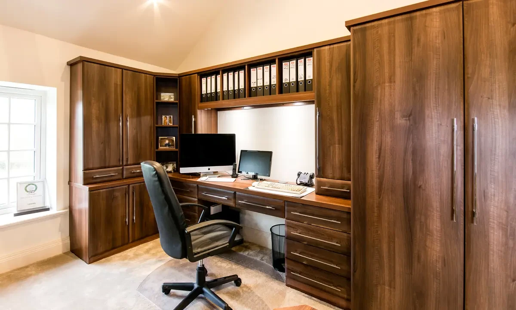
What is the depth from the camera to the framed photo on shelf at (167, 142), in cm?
331.1
